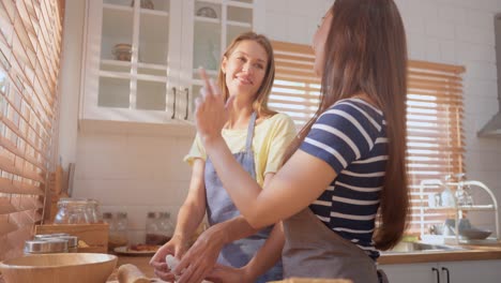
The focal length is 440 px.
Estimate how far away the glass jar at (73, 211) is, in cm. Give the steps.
Opposite edges: (53, 220), (94, 220)
Physical size ≈ 12.4 cm
Apparent size = 94 − 53 = 41 px
Depth = focal length × physical size ÷ apparent size = 440 × 12.4 ÷ 41 = 133.1 cm
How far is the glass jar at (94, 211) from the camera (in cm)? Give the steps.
Opposite edges: (89, 198), (94, 223)
Physical size ≈ 7.9 cm
Apparent size = √((94 − 89)² + (223 − 198)²) = 25 px
Depth = focal length × physical size ÷ apparent size = 440 × 7.9 ÷ 25 = 139.0 cm
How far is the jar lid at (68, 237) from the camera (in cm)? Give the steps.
Opposite edges: (35, 235), (77, 244)
Physical size ≈ 8.1 cm
Apparent size = √((77 − 35)² + (244 − 235)²) = 43 px
Depth = focal length × physical size ÷ apparent size = 440 × 8.1 ÷ 43 = 82.9 cm
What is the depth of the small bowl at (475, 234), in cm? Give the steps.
Opposite edges: (459, 233), (491, 233)
Physical size ≈ 16.1 cm
Apparent size = 491 − 459 = 32 px
Depth = focal length × physical size ÷ apparent size = 440 × 16.1 ÷ 32 = 221.4 cm
